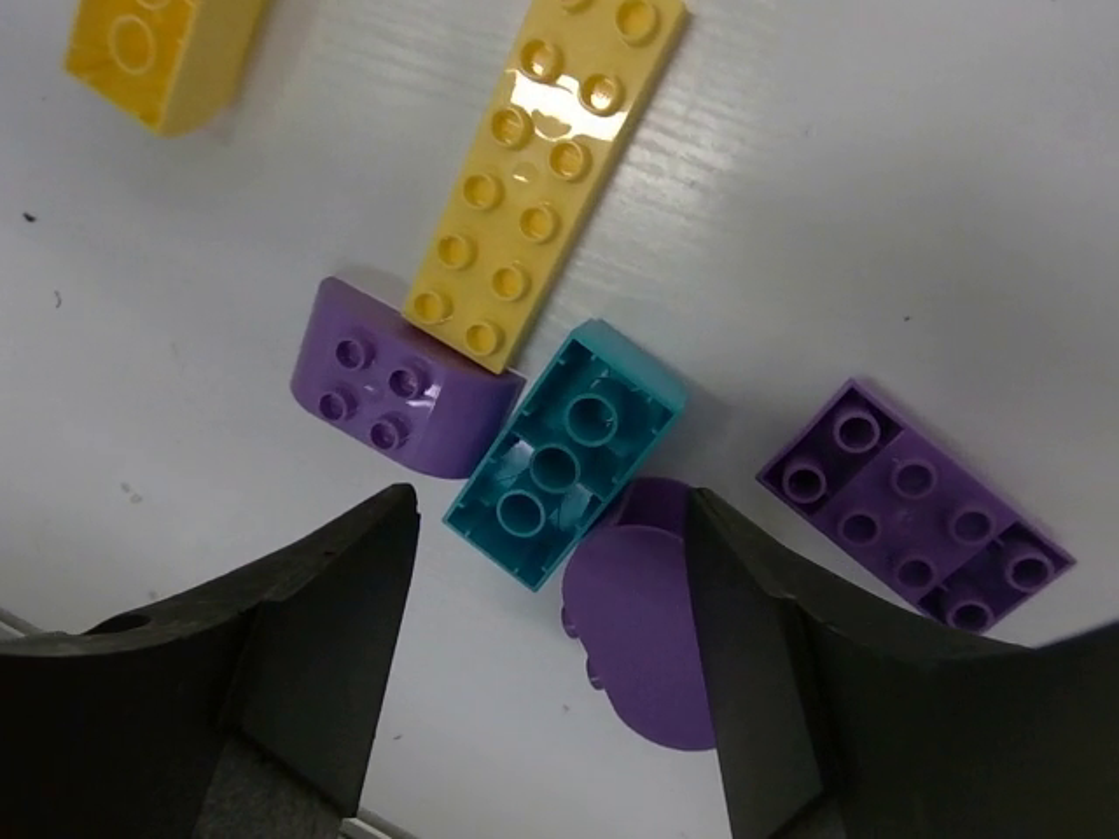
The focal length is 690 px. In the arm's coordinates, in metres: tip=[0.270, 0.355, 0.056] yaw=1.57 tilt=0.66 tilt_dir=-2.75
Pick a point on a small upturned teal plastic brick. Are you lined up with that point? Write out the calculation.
Small upturned teal plastic brick: pixel (560, 458)
Where the gripper would land if lowered straight down: (573, 473)
Error right in the image ≈ -0.004 m
Error up in the image ≈ 0.002 m
Image right, in the arm's axes = (cos(yaw), sin(yaw)) = (cos(1.57), sin(1.57)) = (0.001, 1.000)
Image up, in the arm's axes = (-sin(yaw), cos(yaw)) = (-1.000, 0.001)
Move = error right × image right + error up × image up = -0.004 × (0.001, 1.000) + 0.002 × (-1.000, 0.001) = (-0.002, -0.004) m
Goal = tip + move = (0.270, 0.355) + (-0.002, -0.004) = (0.268, 0.351) m
Distance to move = √((-0.002)² + (-0.004)²) = 0.004 m
Lined up (within 0.02 m)? 0.004 < 0.02, so yes
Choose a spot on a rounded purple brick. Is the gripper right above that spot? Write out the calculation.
Rounded purple brick: pixel (644, 621)
Where the gripper would land if lowered straight down: (573, 473)
Error right in the image ≈ 0.020 m
Error up in the image ≈ -0.032 m
Image right, in the arm's axes = (cos(yaw), sin(yaw)) = (cos(1.57), sin(1.57)) = (0.001, 1.000)
Image up, in the arm's axes = (-sin(yaw), cos(yaw)) = (-1.000, 0.001)
Move = error right × image right + error up × image up = 0.020 × (0.001, 1.000) + (-0.032) × (-1.000, 0.001) = (0.032, 0.020) m
Goal = tip + move = (0.270, 0.355) + (0.032, 0.020) = (0.302, 0.375) m
Distance to move = √(0.032² + 0.020²) = 0.038 m
Lined up (within 0.02 m)? 0.038 ≥ 0.02, so no
